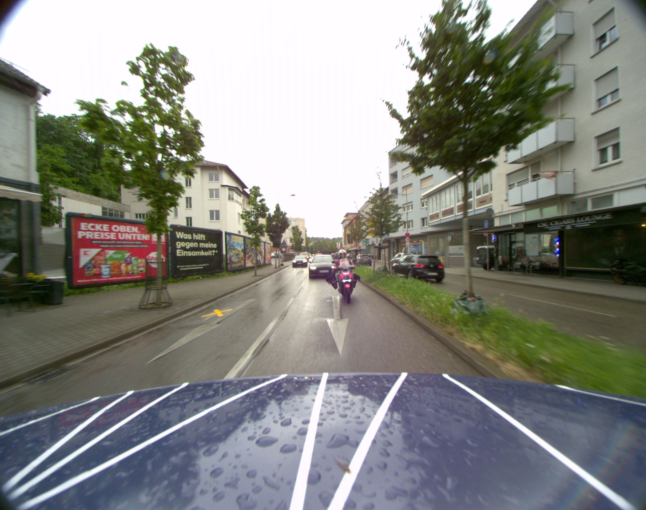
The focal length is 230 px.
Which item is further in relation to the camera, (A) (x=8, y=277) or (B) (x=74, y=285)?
(B) (x=74, y=285)

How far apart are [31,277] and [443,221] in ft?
98.2

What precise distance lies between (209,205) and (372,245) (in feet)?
119

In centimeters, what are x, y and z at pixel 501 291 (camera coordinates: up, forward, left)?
(-161, 997, -773)

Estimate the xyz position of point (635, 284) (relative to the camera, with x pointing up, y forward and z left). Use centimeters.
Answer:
(-122, 944, -1292)

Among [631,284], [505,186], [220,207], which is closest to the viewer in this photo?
[631,284]

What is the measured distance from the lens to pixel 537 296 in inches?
361

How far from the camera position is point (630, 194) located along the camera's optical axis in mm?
10100

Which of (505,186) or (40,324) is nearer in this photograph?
(40,324)

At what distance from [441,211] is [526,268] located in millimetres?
12668

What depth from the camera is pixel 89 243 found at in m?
9.16

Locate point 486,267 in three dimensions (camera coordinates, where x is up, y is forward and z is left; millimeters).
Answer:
(-1053, 19847, -14056)

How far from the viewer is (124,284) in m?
10.2

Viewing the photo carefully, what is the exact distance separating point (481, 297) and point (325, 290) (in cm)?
603

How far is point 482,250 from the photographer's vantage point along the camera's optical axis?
64.0ft

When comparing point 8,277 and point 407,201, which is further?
point 407,201

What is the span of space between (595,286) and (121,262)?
69.7ft

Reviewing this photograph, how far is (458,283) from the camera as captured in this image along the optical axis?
13.0m

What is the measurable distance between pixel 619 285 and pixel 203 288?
19.0 m

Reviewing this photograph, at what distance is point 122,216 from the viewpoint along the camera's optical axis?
4676cm

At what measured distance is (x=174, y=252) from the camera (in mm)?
12428

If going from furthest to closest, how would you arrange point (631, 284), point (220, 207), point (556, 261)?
point (220, 207), point (556, 261), point (631, 284)

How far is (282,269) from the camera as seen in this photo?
24.6m
